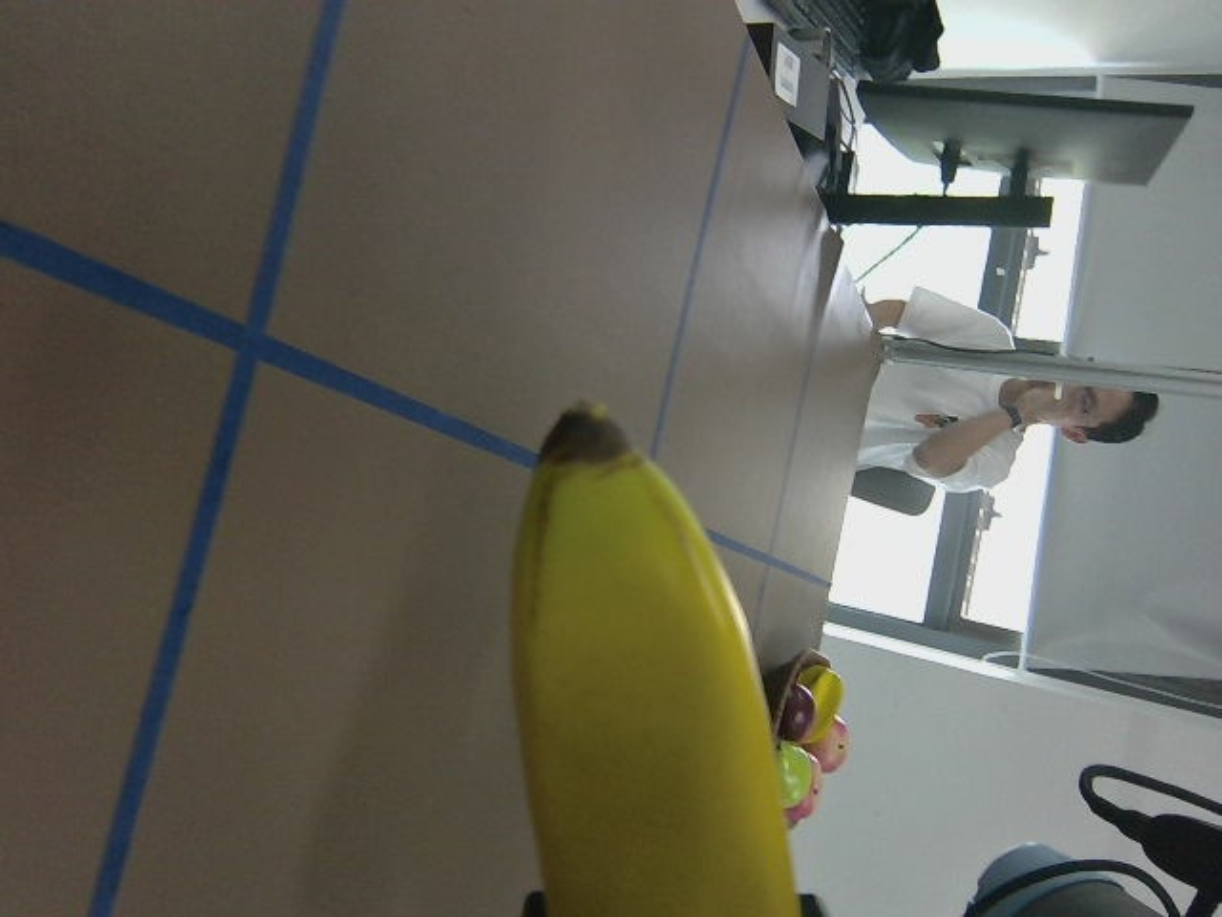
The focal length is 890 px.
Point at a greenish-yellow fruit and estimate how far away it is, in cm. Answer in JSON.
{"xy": [642, 711], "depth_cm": 12.2}
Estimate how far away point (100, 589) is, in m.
0.298
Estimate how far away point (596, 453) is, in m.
0.126
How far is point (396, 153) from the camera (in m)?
0.388
